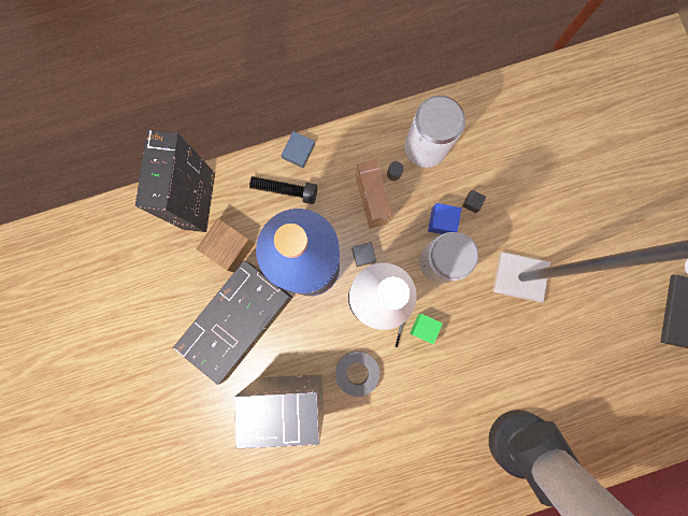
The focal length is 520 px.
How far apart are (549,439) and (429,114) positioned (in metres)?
0.429

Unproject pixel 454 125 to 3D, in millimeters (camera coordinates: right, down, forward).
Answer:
(143, -173, 675)

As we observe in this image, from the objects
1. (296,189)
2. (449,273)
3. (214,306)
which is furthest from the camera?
(296,189)

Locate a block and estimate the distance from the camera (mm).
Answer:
(225, 245), 727 mm

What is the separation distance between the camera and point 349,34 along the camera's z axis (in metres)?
1.532

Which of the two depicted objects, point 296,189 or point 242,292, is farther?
point 296,189

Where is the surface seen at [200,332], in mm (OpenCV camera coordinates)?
(-197, 103, 713)

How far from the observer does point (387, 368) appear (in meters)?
0.765

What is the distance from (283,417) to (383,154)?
417 mm

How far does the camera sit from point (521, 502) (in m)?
0.748

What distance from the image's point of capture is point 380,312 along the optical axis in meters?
0.545

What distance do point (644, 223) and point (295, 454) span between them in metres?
0.627

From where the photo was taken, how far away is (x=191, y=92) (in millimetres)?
1512

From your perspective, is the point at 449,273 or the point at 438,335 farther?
the point at 438,335

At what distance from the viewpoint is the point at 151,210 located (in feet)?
2.028

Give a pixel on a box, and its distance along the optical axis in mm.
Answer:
[373,194], 717 mm

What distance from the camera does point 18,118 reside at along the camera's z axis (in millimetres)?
1502

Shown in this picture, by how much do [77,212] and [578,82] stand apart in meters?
0.796

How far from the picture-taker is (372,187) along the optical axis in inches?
28.27
